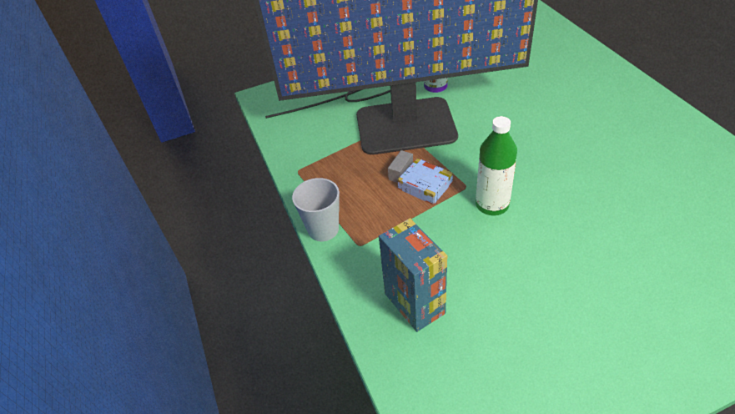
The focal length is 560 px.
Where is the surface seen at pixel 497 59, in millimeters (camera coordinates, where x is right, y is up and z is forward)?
(278, 315, 1191)

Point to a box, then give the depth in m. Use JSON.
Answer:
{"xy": [425, 181], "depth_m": 1.130}

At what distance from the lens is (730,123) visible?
6.915ft

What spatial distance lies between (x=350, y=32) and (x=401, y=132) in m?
0.267

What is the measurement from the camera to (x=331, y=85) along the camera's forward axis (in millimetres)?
1192

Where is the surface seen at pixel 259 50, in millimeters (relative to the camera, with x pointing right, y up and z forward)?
(-532, 774, 2757)

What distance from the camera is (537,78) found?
1386 mm

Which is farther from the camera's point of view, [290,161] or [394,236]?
[290,161]

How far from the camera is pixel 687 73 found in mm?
2337

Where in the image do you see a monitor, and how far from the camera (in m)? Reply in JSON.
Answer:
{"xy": [393, 53], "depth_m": 1.152}

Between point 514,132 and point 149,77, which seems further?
point 149,77

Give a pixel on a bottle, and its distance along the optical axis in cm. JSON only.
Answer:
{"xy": [496, 169], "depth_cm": 100.5}

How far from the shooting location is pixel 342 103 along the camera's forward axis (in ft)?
4.550

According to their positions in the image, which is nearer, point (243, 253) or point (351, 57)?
point (351, 57)

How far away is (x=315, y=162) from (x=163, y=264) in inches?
22.52

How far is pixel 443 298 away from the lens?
914mm

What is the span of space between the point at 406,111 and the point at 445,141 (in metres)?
0.117

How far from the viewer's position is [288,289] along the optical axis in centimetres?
176.6

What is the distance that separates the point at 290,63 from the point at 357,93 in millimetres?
297

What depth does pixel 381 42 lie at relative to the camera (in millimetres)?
1131
